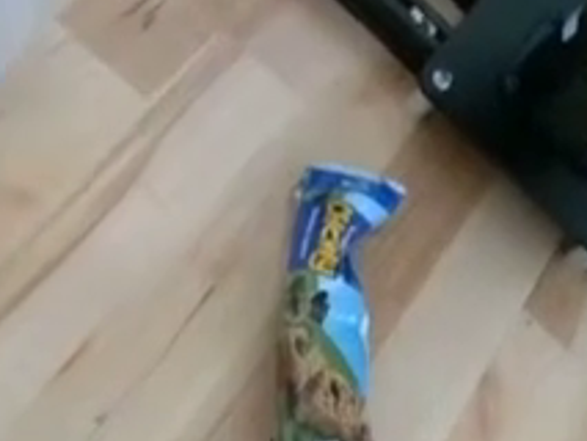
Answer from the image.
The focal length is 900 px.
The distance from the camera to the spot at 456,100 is 39 centimeters.
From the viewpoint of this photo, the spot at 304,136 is 38 centimeters away.
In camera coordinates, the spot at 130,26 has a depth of 37 centimeters.
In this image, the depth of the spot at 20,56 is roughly 35 centimeters.
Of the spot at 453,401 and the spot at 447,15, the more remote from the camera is the spot at 447,15.
